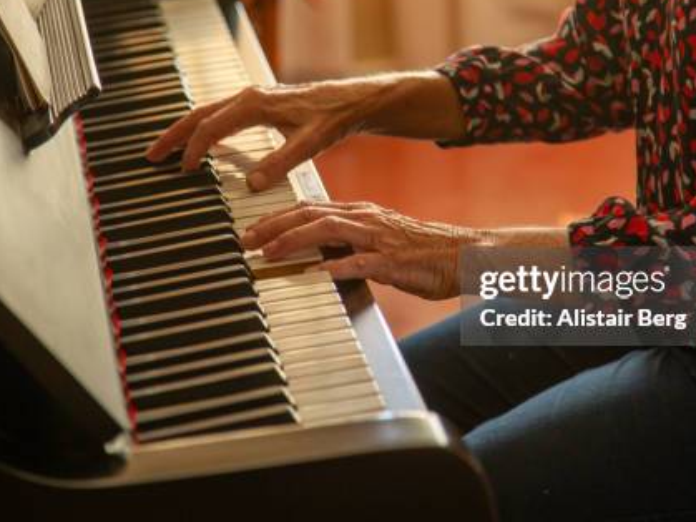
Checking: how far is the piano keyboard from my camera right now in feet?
7.1 feet.

